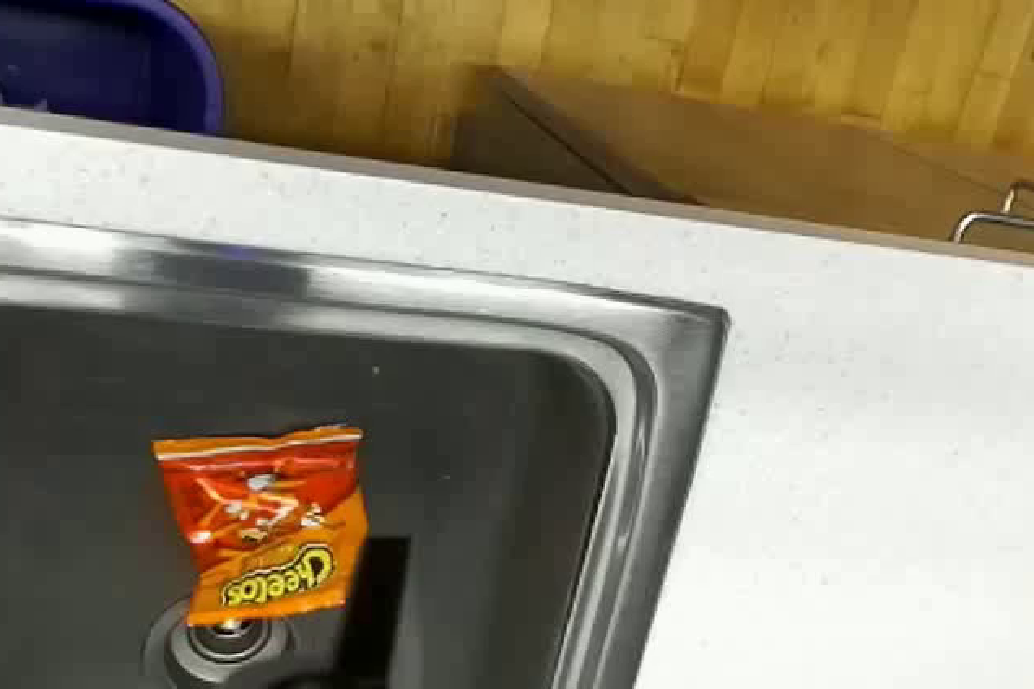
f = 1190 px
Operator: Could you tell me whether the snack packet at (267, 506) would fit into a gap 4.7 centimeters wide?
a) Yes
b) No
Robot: b
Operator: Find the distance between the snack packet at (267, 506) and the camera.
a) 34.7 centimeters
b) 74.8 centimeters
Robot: b
